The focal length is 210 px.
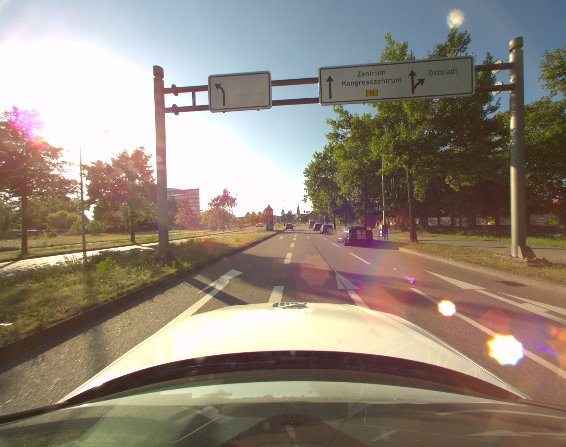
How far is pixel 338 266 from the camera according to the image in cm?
739

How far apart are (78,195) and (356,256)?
22.0 m

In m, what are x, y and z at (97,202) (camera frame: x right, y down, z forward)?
(-19.23, -1.96, 21.52)

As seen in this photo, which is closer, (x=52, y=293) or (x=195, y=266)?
(x=52, y=293)

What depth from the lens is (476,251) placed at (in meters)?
9.26

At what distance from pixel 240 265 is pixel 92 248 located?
740 inches

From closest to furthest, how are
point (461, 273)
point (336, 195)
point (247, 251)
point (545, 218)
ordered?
point (461, 273), point (247, 251), point (545, 218), point (336, 195)

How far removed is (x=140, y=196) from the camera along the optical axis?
22.8m

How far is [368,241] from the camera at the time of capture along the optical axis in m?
13.1

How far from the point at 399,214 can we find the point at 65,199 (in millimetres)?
33259

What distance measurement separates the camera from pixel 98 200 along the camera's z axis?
807 inches

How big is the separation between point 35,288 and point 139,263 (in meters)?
2.70

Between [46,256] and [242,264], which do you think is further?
[46,256]

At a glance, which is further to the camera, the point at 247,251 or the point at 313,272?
the point at 247,251

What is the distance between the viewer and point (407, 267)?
724cm

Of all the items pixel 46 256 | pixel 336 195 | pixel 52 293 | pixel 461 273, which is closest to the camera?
pixel 52 293

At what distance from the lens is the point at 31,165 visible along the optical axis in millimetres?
13466

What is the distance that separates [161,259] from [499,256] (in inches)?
475

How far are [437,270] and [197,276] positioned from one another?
735 centimetres

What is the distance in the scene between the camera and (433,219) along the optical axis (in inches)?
875

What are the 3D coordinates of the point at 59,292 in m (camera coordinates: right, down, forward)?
(-4.76, 1.45, 4.43)

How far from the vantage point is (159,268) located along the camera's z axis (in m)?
6.52

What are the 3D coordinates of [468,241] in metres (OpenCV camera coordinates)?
(11.53, 1.18, 13.49)
